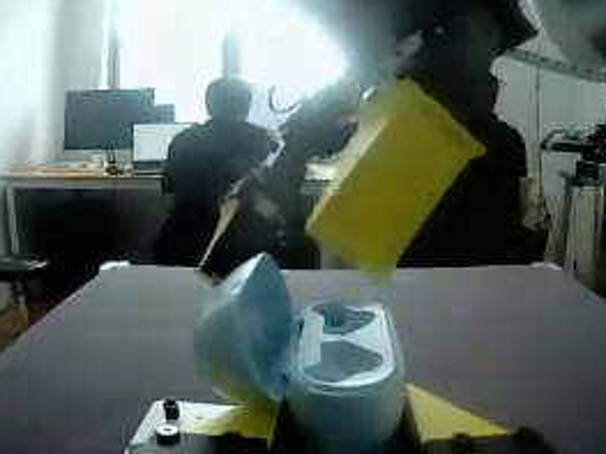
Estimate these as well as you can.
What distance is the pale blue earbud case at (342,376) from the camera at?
10.0 cm.
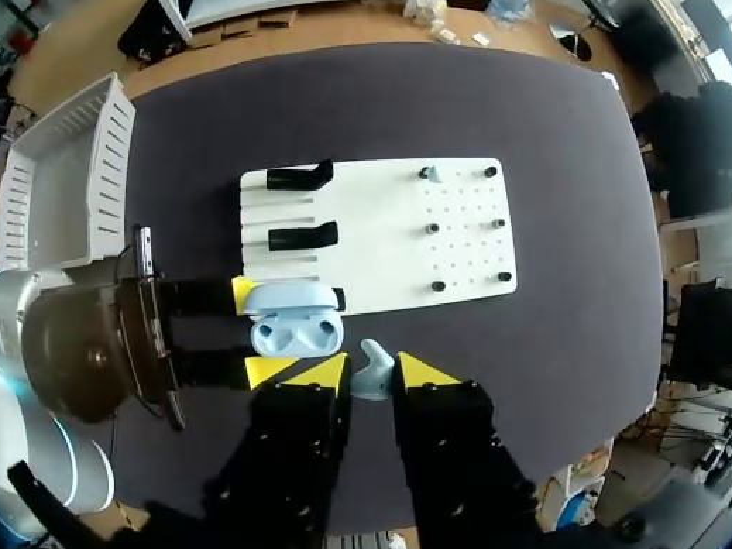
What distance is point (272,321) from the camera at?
14.5 cm.
